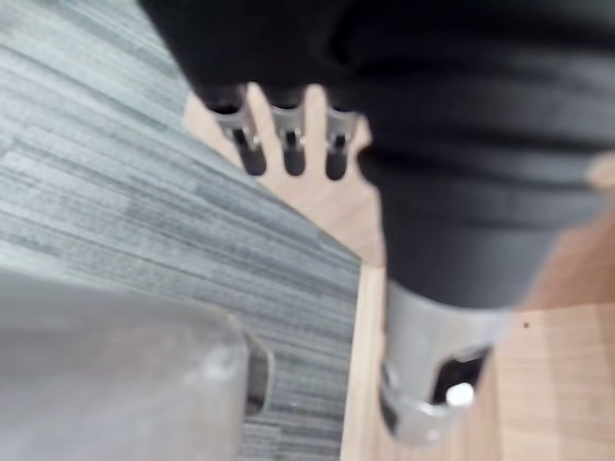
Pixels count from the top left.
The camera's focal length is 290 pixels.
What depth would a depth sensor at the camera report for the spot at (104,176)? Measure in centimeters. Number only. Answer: 42.3
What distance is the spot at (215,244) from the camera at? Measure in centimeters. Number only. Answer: 47.5
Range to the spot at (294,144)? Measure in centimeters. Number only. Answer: 13.6
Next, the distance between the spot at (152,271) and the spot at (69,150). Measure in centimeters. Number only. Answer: 20.5
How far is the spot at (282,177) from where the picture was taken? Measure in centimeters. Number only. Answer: 46.0
